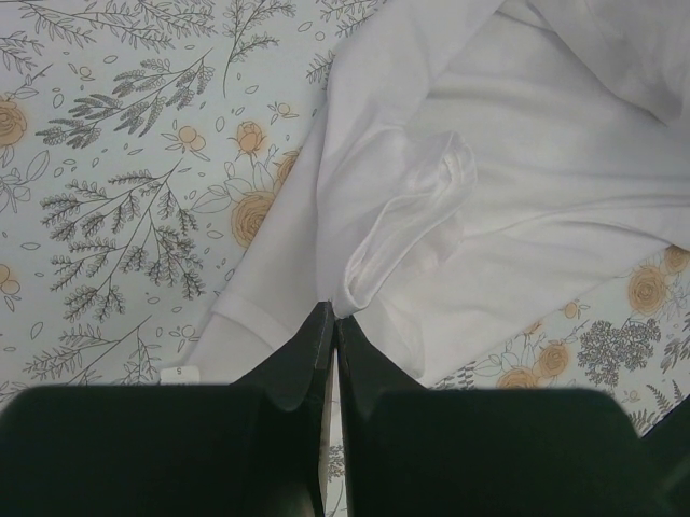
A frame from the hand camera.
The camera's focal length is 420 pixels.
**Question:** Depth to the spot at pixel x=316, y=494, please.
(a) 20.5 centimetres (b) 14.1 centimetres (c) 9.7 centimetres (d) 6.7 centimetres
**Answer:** (d)

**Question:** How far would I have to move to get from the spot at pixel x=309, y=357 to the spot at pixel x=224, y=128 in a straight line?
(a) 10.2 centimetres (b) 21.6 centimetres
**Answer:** (b)

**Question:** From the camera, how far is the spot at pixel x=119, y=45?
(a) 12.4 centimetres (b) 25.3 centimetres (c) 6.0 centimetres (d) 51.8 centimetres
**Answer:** (b)

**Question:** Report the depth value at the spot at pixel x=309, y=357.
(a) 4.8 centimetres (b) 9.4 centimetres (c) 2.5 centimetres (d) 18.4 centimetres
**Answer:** (b)

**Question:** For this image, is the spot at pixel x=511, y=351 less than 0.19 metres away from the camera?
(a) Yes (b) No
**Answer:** (b)

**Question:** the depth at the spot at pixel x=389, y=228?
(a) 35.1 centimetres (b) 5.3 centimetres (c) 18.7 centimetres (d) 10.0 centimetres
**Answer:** (c)

